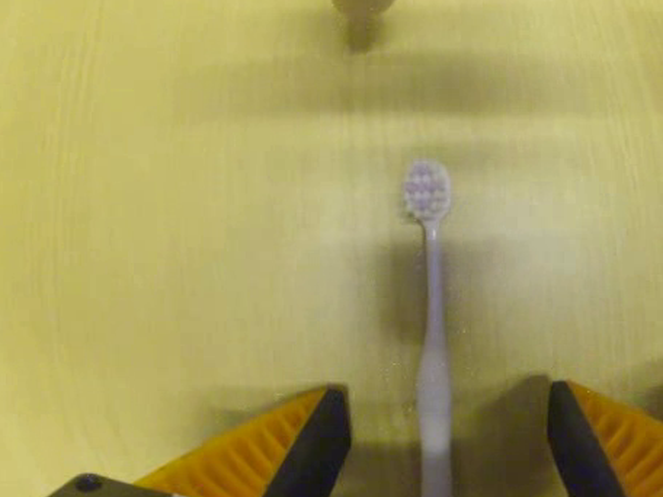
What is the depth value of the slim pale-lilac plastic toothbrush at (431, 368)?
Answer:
Around 14.2 cm.
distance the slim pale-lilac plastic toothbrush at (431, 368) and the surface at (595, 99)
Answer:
Around 12.6 cm.
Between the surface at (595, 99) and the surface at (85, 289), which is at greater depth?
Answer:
The surface at (85, 289).
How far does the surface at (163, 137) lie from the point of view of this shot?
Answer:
Around 16.8 cm.
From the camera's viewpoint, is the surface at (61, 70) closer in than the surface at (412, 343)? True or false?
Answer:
False.
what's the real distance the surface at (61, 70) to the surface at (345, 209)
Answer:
Around 16.0 cm.
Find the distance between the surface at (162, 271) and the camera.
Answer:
Around 16.4 cm.
